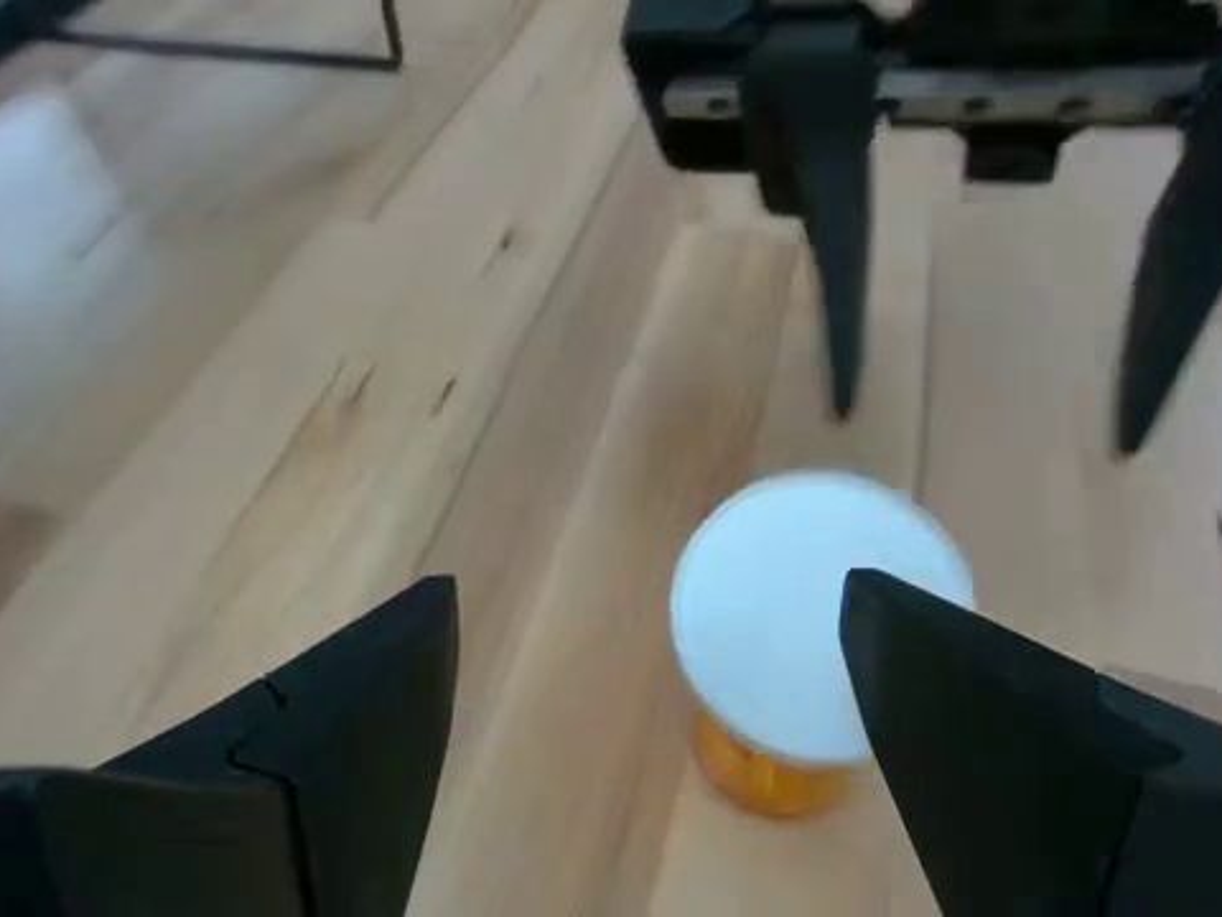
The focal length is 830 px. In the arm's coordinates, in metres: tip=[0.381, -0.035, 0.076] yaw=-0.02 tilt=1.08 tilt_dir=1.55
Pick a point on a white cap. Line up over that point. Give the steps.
White cap: pixel (821, 612)
Where the gripper would land: (625, 825)
Offset right in the image: about 0.028 m
Offset up in the image: about 0.009 m
Image right, in the arm's axes = (cos(yaw), sin(yaw)) = (cos(-0.02), sin(-0.02)) = (1.000, -0.020)
Image up, in the arm's axes = (-sin(yaw), cos(yaw)) = (0.020, 1.000)
Move = offset right * image right + offset up * image up = 0.028 * (1.000, -0.020) + 0.009 * (0.020, 1.000) = (0.028, 0.008) m
Goal = tip + move = (0.381, -0.035) + (0.028, 0.008) = (0.409, -0.027) m
Length of the move = sqrt(0.028^2 + 0.008^2) = 0.029 m
Lined up before the move (within 0.02 m)? 0.029 >= 0.02, so no
